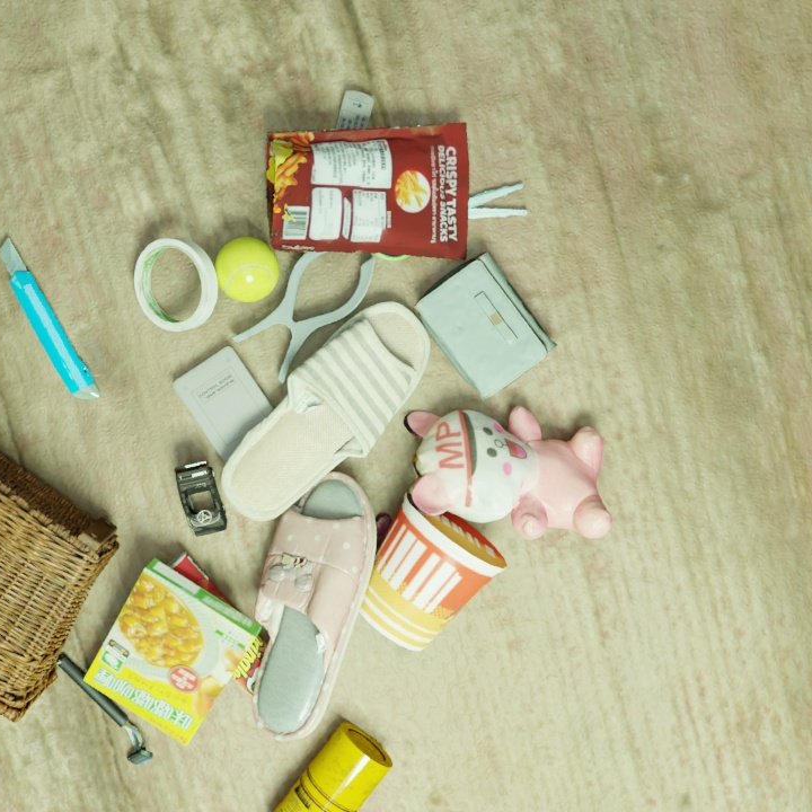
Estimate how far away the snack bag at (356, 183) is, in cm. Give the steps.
Opposite edges: (267, 188), (470, 188)
True size ~ 20.3 cm
Size in pixels = 470 - 267 = 203 px
Focal length ~ 1030 px
Distance = focal length * true size / size in pixels = 1030 * 20.3 / 203 = 103.0 cm
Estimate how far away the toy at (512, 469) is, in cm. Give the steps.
Opposite edges: (415, 466), (601, 462)
True size ~ 19.1 cm
Size in pixels = sqrt((601 - 415)**2 + (466 - 462)**2) = 186 px
Distance = focal length * true size / size in pixels = 1030 * 19.1 / 186 = 105.8 cm
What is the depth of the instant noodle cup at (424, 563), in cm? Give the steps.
Opposite edges: (368, 623), (468, 523)
True size ~ 14.5 cm
Size in pixels = sqrt((468 - 368)**2 + (623 - 523)**2) = 141 px
Distance = focal length * true size / size in pixels = 1030 * 14.5 / 141 = 105.9 cm
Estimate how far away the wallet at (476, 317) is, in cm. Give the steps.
Opposite edges: (448, 277), (520, 376)
True size ~ 12.8 cm
Size in pixels = sqrt((520 - 448)**2 + (376 - 277)**2) = 122 px
Distance = focal length * true size / size in pixels = 1030 * 12.8 / 122 = 108.1 cm
